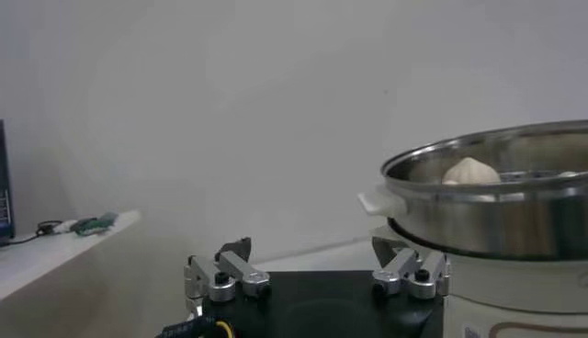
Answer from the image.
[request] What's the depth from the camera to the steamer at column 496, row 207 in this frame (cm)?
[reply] 26.9 cm
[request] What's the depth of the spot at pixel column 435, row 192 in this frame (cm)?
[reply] 30.3 cm
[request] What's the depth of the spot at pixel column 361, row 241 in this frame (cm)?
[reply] 72.3 cm
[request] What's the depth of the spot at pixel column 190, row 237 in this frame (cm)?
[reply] 75.1 cm
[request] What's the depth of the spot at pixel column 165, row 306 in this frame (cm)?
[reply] 79.7 cm
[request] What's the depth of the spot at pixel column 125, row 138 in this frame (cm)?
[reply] 70.5 cm
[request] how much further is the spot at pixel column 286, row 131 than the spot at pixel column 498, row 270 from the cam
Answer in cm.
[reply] 39.6 cm
